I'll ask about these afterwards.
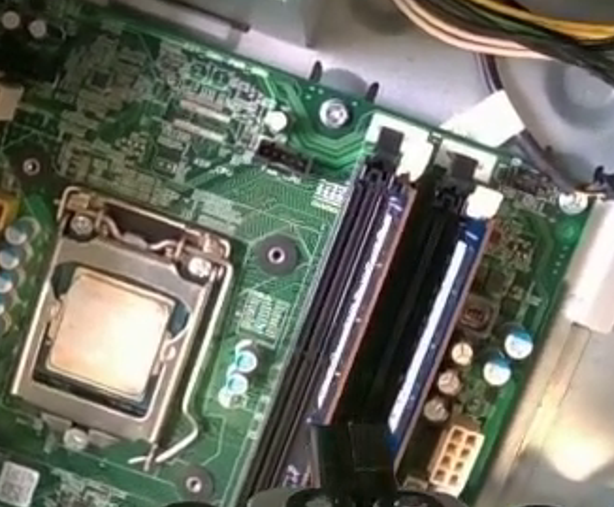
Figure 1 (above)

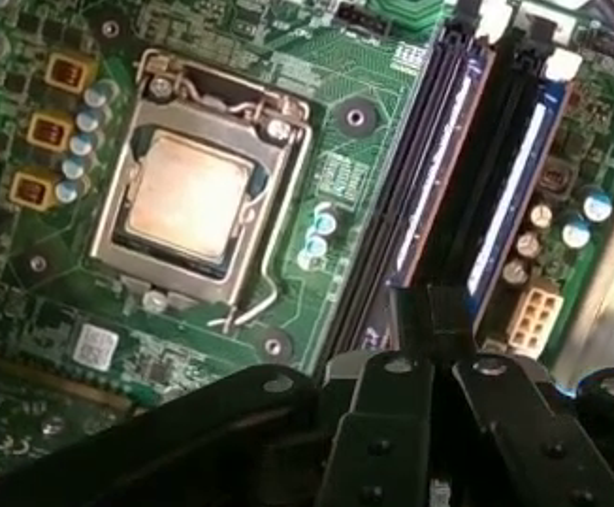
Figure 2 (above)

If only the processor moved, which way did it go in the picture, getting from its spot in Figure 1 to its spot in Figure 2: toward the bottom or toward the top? toward the top
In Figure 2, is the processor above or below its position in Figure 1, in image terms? above
